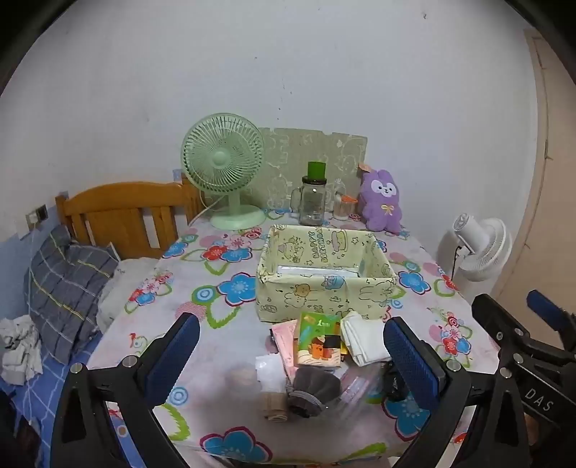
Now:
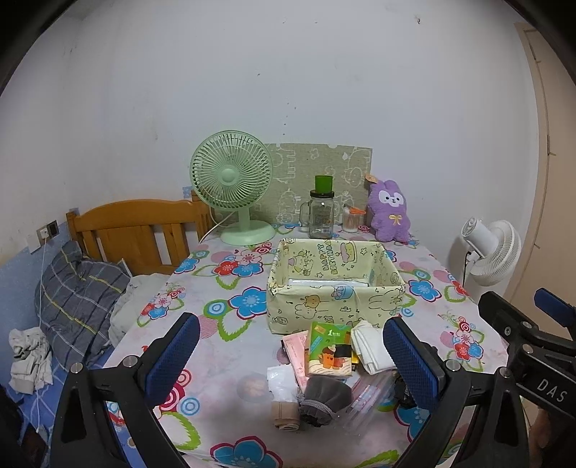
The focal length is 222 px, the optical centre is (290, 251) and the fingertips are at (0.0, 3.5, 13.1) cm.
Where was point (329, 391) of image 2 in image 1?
[318, 382]
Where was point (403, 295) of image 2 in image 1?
[393, 287]
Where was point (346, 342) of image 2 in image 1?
[335, 333]
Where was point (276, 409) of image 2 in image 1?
[265, 399]
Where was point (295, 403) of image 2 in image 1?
[284, 393]
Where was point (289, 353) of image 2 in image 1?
[278, 342]
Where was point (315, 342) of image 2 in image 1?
[305, 332]
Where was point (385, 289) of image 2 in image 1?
[376, 280]
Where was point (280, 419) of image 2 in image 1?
[269, 410]
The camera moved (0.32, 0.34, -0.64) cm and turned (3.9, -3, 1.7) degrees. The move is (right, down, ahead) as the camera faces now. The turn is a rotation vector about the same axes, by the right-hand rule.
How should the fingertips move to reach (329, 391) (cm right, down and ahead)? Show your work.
In image 1: (318, 382)
Lens distortion: too large to triangulate
Depth ≈ 20.0 cm
Right of the camera ≈ 4.1 cm
Down from the camera ≈ 14.9 cm
From the fingertips = (right, down, depth) - fingertips = (4.1, 14.9, 20.0) - (0.0, 3.5, 13.1) = (4.1, 11.4, 6.9) cm
Between the fingers? no
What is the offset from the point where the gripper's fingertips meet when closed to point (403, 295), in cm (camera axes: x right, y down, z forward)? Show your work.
In image 1: (393, 287)
Lens distortion: too large to triangulate
Depth ≈ 27.7 cm
Right of the camera ≈ 15.7 cm
Down from the camera ≈ 6.1 cm
From the fingertips = (right, down, depth) - fingertips = (15.7, 6.1, 27.7) - (0.0, 3.5, 13.1) = (15.7, 2.6, 14.6) cm
Between the fingers? no
